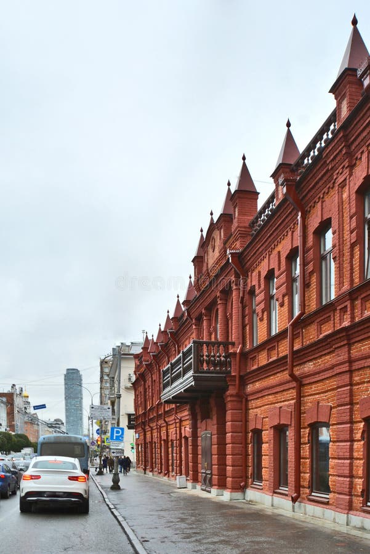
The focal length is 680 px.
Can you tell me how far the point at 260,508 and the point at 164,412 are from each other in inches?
786

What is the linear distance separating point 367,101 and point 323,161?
2.43 m

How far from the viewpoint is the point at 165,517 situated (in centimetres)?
1545

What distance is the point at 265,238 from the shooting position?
60.6ft

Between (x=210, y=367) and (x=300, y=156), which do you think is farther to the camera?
(x=210, y=367)

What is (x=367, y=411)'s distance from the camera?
11938 millimetres

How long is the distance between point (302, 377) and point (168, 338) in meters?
20.8

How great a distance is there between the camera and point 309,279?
15219mm

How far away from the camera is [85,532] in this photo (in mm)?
13164

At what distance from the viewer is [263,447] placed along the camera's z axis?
723 inches

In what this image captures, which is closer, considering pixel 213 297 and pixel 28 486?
pixel 28 486

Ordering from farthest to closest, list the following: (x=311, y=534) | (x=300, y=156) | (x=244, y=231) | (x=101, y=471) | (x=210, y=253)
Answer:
(x=101, y=471) → (x=210, y=253) → (x=244, y=231) → (x=300, y=156) → (x=311, y=534)

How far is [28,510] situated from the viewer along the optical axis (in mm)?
17172

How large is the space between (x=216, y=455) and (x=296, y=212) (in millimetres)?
9461

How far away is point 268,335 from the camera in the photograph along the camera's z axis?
1844 cm

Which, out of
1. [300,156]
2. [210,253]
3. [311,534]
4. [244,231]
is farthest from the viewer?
[210,253]

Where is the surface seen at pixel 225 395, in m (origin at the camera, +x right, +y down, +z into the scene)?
(1.26, 3.72, 21.33)

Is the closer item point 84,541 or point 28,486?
point 84,541

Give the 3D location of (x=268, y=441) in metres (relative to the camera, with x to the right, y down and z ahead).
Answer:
(2.21, 4.33, 17.92)

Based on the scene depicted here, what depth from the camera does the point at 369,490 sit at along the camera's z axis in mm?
11898

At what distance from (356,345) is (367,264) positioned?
151 centimetres

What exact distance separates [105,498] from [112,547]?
11780mm

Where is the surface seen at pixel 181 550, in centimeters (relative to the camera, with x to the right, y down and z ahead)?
(-6, 421, 1045)
